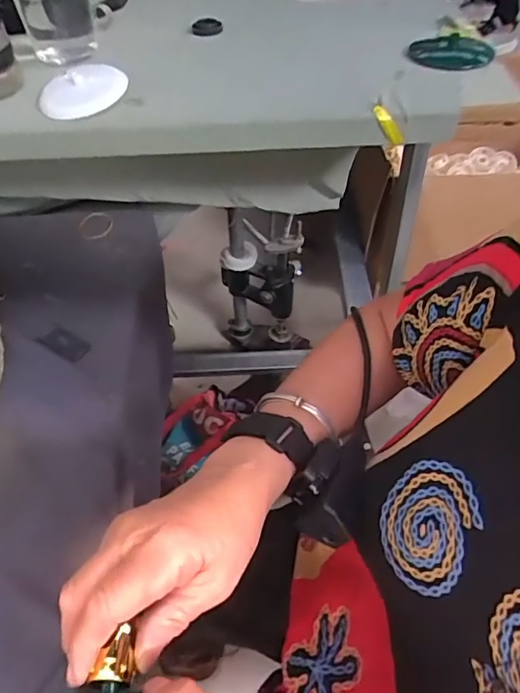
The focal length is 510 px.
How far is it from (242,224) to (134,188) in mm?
393

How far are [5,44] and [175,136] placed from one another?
164 mm

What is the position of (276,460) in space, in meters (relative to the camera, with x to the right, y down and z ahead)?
(0.011, 0.072, 0.320)

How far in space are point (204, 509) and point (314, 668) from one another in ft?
0.489

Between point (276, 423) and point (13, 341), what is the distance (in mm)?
301

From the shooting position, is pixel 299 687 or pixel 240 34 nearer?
pixel 299 687

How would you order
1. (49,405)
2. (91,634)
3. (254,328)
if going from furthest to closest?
(254,328) → (49,405) → (91,634)

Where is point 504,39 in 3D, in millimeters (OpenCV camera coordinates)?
(1039, -1304, 2152)

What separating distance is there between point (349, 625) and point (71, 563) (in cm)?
20.0

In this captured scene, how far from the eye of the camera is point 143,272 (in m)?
0.604

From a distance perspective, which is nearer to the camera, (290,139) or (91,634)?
(91,634)

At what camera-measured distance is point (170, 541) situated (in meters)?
0.247

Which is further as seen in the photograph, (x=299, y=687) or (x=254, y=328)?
(x=254, y=328)

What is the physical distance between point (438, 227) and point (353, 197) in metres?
0.195

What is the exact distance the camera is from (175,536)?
0.249 m

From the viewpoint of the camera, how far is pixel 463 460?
40.5cm

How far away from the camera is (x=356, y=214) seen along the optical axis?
1.166 meters

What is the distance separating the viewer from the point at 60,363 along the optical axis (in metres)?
0.483

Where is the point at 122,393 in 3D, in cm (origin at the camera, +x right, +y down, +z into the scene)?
(-12.6, 4.4, 46.5)

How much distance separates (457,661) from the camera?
1.269ft

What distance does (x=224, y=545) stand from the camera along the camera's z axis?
0.269 m

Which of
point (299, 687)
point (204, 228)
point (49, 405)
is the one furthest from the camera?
point (204, 228)

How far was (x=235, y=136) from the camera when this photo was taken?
41.0 cm
